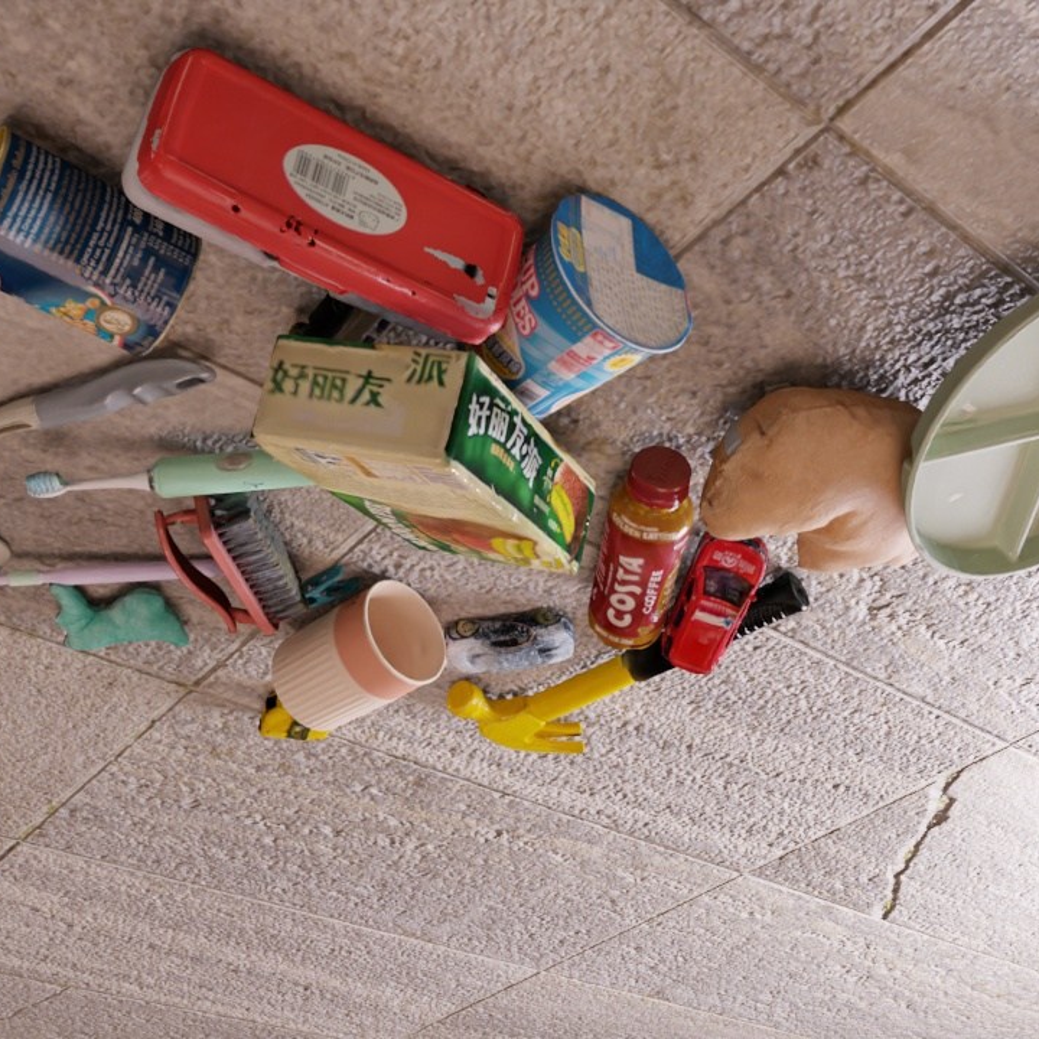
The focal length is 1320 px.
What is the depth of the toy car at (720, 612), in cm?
95.8
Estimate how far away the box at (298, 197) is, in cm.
66.9
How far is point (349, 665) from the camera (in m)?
0.955
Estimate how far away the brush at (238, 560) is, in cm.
90.4
